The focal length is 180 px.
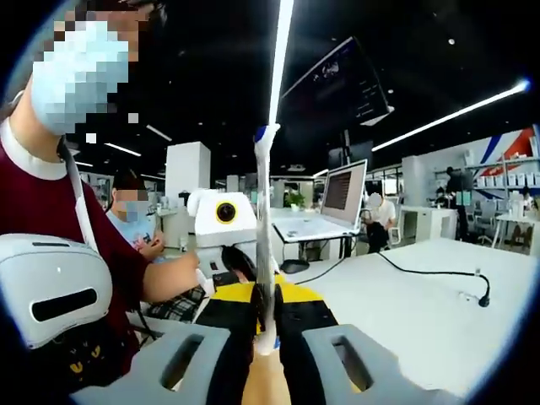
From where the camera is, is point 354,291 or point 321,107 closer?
point 354,291

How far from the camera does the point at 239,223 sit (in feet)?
0.67

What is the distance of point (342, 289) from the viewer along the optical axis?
0.38 metres

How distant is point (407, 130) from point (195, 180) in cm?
556.7

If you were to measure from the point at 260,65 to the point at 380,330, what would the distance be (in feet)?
9.98

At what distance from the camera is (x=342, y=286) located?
1.325ft

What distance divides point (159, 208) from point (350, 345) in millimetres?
3386

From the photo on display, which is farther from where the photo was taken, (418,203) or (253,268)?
(418,203)

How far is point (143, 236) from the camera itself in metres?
0.72

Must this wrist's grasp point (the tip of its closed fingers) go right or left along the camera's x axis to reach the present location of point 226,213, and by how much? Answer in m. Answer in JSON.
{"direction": "left", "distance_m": 0.058}

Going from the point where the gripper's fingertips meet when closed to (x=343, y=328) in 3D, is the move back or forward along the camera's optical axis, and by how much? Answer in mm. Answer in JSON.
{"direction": "back", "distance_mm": 74}

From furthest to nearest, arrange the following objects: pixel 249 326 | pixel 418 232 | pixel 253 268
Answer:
pixel 418 232 > pixel 253 268 > pixel 249 326

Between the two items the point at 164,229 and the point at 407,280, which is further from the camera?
the point at 164,229

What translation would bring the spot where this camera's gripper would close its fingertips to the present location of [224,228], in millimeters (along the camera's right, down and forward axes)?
(-59, -27, 70)

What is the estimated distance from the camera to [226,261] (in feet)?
0.65

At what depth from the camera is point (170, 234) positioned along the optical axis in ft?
10.01

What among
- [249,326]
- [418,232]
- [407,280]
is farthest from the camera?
[418,232]

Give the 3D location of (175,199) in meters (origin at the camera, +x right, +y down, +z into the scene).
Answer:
(-2.280, -0.094, 3.999)

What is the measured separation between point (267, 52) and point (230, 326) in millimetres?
2850

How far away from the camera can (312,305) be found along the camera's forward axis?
0.255 ft

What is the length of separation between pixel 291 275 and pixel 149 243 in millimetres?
684

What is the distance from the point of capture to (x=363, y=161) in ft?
1.83

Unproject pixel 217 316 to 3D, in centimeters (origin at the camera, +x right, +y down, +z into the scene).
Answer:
(-2.3, 5.2, 6.7)

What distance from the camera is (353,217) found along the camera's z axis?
0.56m

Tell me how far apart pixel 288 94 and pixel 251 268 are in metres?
0.96

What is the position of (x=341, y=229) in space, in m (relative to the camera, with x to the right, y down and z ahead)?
(0.255, 0.091, 0.570)

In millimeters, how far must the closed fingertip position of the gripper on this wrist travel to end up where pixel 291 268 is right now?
420
